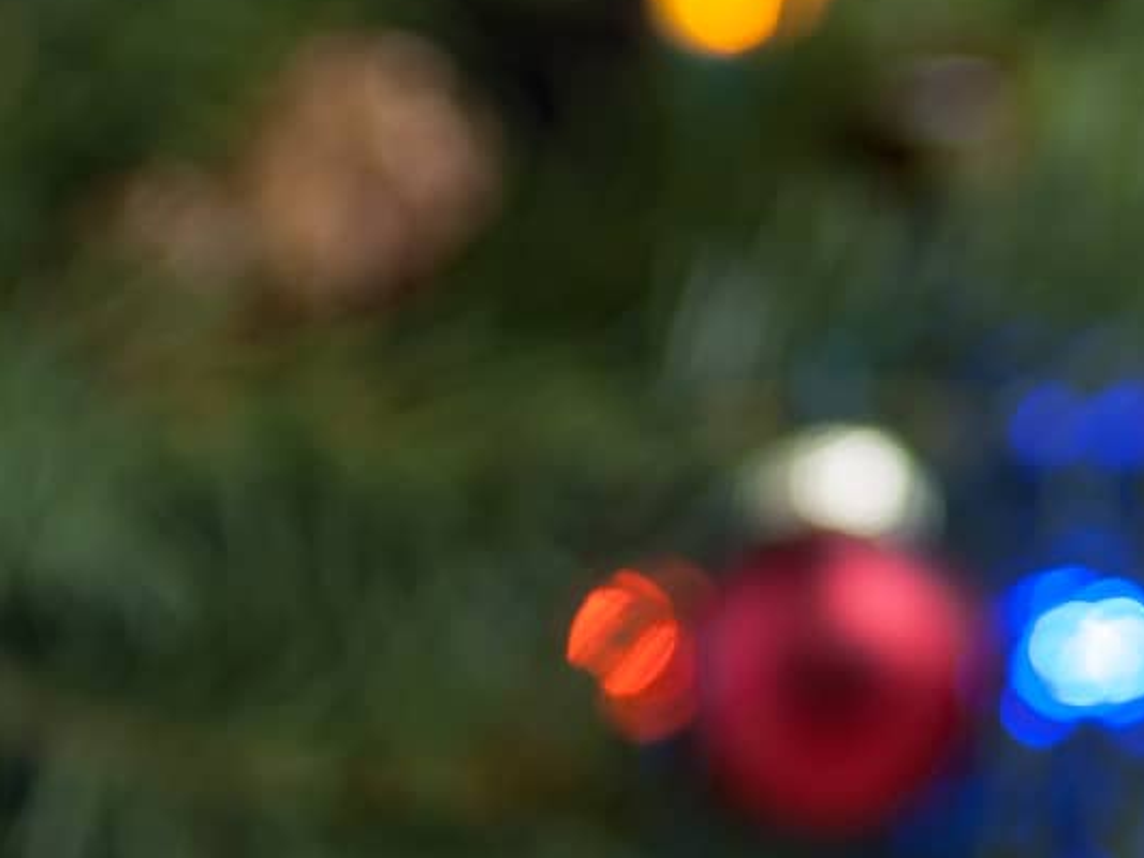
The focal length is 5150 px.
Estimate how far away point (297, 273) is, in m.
0.503
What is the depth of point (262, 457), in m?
0.466
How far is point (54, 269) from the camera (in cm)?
48.8
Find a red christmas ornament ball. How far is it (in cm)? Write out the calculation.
Location: (836, 683)
Opposite edges: (775, 824), (896, 545)
Span in the image = √((896 - 775)² + (824 - 545)²) = 304 px
Actual span ≈ 2.7 cm
Distance from the camera = focal length × actual span / span in the image = 5150 × 2.7 / 304 = 45.7 cm
